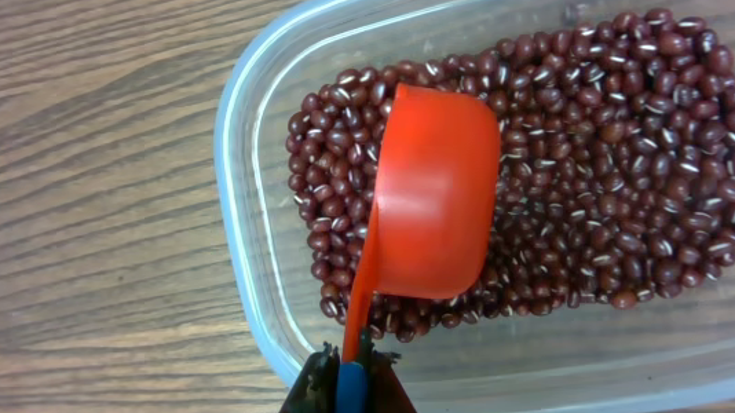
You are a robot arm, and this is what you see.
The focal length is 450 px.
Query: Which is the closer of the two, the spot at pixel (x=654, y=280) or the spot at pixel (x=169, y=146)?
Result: The spot at pixel (x=654, y=280).
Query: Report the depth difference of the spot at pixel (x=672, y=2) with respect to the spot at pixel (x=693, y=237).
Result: Approx. 3.1 cm.
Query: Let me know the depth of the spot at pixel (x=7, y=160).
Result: Approx. 20.9 cm.
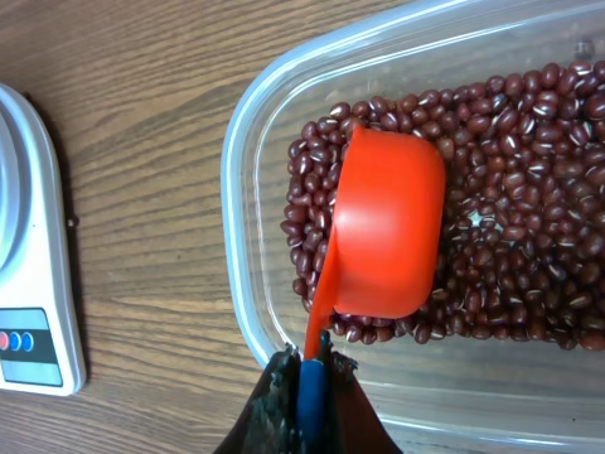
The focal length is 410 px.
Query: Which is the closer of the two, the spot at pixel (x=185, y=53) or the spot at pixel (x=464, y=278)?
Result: The spot at pixel (x=464, y=278).
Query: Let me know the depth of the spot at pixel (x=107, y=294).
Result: Approx. 27.5 cm.
